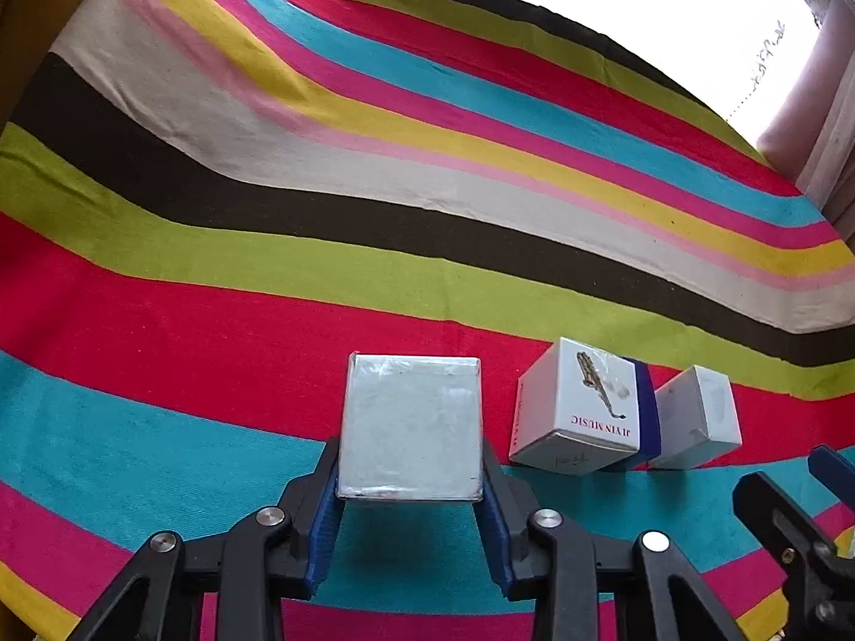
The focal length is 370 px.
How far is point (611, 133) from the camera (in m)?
0.332
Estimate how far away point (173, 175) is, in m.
0.180
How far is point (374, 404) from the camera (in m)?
0.106
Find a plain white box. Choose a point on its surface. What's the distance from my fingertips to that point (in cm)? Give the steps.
Where the fingertips would meet: at (405, 446), depth ≈ 13.1 cm
Plain white box: at (411, 416), depth ≈ 10.4 cm
Forward = object depth - fingertip depth = 10.4 - 13.1 = -2.7 cm
Right of the fingertips ≈ 0.2 cm
Down from the fingertips ≈ -1.6 cm
Distance = sqrt(forward^2 + right^2 + down^2) = sqrt((-2.7)^2 + 0.2^2 + (-1.6)^2) = 3.1 cm
